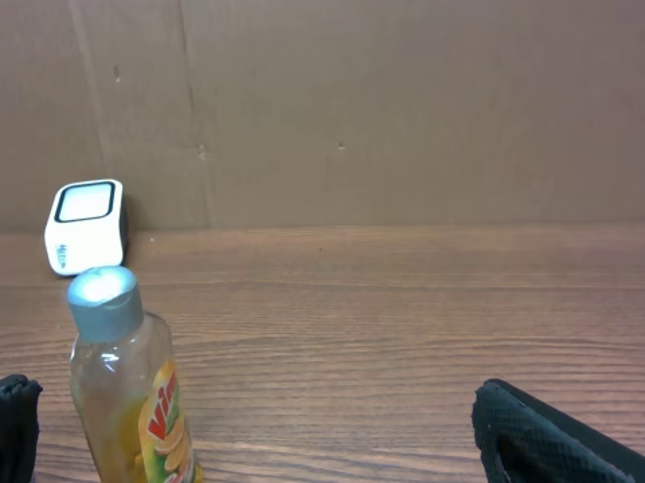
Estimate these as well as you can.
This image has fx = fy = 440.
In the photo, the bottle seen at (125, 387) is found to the left of the gripper.
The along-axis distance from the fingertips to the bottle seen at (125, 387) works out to 83 mm.
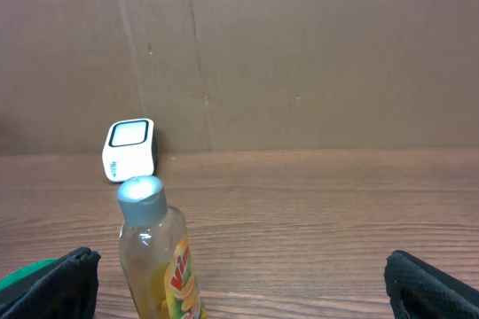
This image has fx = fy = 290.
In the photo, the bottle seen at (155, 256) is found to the left of the gripper.
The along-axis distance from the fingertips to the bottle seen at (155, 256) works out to 83 mm.
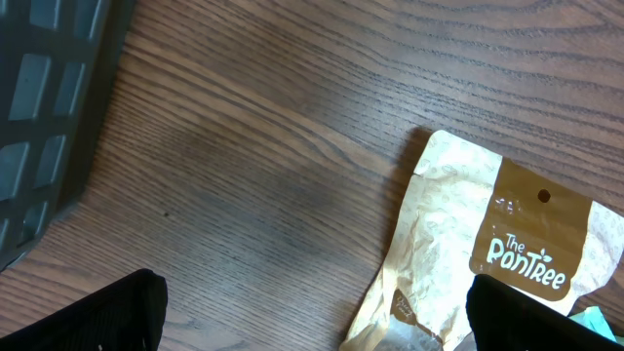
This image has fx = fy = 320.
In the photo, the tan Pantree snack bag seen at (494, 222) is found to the right of the gripper.
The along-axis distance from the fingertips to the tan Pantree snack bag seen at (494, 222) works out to 74 mm.
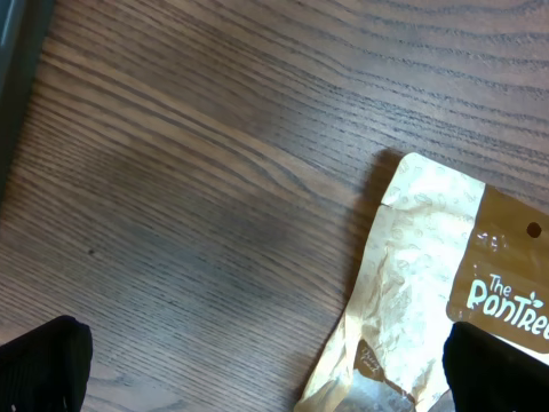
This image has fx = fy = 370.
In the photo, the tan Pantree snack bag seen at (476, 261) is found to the right of the gripper.
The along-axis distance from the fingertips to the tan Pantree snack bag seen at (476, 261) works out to 74 mm.
